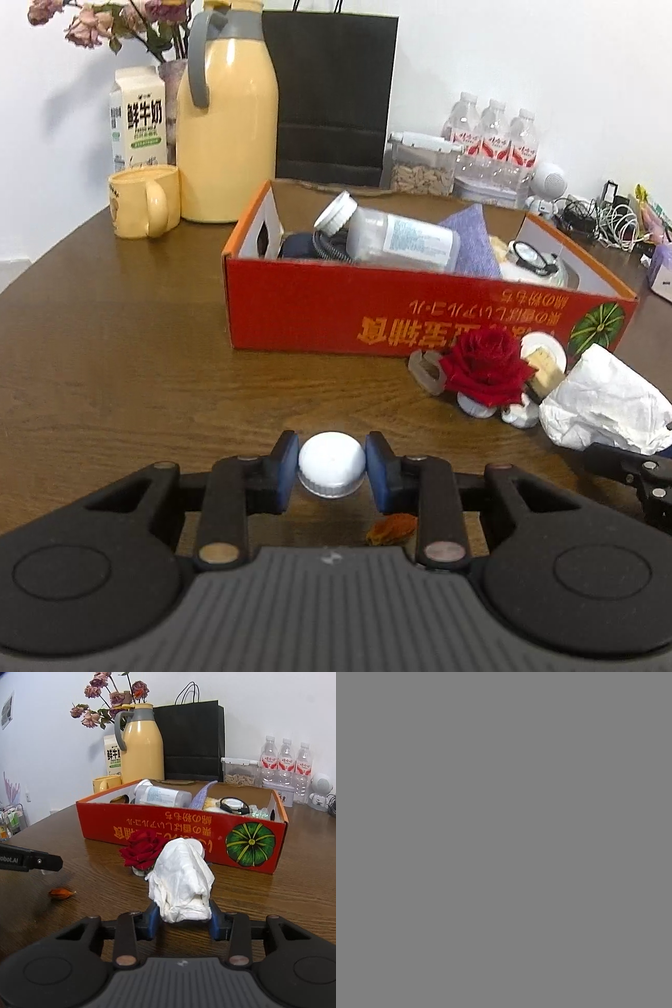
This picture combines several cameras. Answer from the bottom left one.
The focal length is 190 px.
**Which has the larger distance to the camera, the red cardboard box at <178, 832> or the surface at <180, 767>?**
surface at <180, 767>

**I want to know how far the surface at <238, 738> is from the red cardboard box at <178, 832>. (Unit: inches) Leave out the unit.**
22.0

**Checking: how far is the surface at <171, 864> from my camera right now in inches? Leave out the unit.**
5.4

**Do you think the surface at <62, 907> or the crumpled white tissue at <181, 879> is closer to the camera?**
crumpled white tissue at <181, 879>

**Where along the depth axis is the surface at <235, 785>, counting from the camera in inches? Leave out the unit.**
15.5

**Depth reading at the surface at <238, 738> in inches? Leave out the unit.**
23.5

